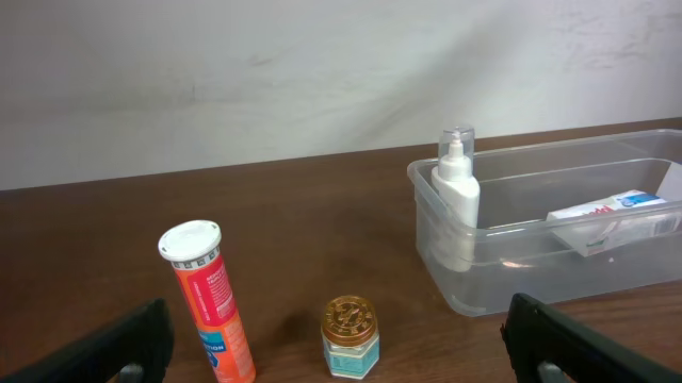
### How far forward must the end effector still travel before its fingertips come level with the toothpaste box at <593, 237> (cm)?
14.6 centimetres

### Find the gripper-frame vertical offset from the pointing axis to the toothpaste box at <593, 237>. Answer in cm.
7.1 centimetres down

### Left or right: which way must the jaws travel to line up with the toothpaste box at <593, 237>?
right

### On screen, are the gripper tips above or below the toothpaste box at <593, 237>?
below

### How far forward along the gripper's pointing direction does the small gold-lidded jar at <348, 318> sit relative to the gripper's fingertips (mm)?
109 millimetres

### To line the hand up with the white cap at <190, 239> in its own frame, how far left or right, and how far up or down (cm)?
8.6 centimetres left, 3.9 centimetres down

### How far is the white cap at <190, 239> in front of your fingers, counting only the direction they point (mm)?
94 millimetres

